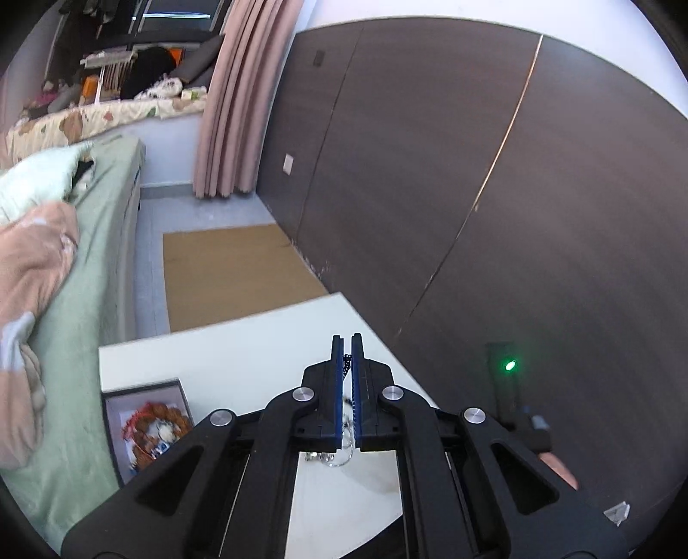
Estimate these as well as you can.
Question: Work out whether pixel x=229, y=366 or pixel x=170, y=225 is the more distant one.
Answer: Pixel x=170, y=225

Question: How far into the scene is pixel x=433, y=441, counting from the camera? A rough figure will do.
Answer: Approximately 5 cm

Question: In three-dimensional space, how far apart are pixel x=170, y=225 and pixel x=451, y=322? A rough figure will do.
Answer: Approximately 145 cm

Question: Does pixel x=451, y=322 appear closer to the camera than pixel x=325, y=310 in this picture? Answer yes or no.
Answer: No

